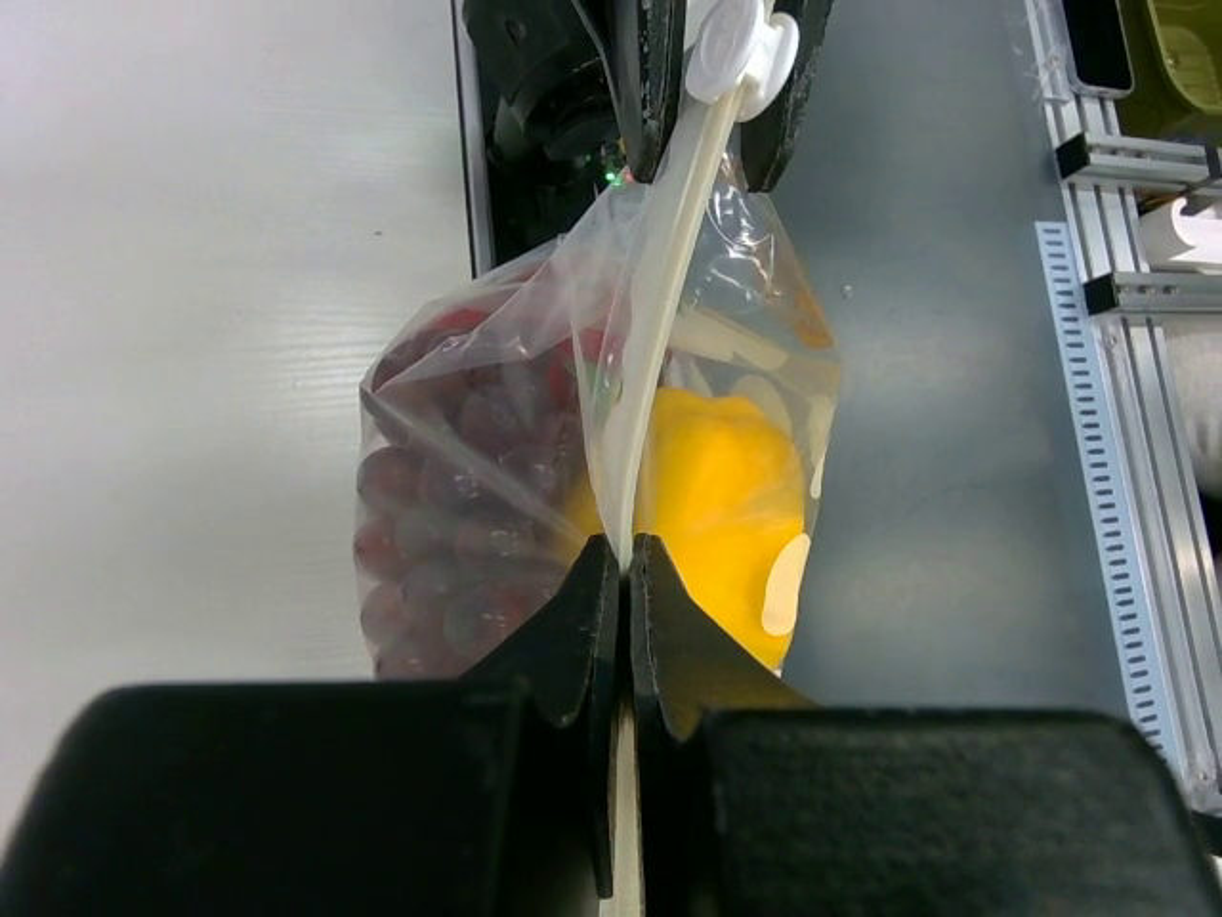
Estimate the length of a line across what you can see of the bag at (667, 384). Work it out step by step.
Actual span ≈ 13.0 cm
Edges: (361, 394), (836, 380)
Span in the image = √((836 − 361)² + (394 − 380)²) = 475 px
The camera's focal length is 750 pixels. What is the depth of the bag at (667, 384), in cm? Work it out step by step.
Distance = focal length × actual span ÷ span in the image = 750 × 13.0 ÷ 475 = 20.5 cm
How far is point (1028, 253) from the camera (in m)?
0.616
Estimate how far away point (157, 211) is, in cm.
40.8
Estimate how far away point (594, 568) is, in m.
0.125
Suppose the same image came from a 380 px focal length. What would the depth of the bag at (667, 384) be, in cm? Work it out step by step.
Distance = focal length × actual span ÷ span in the image = 380 × 13.0 ÷ 475 = 10.4 cm
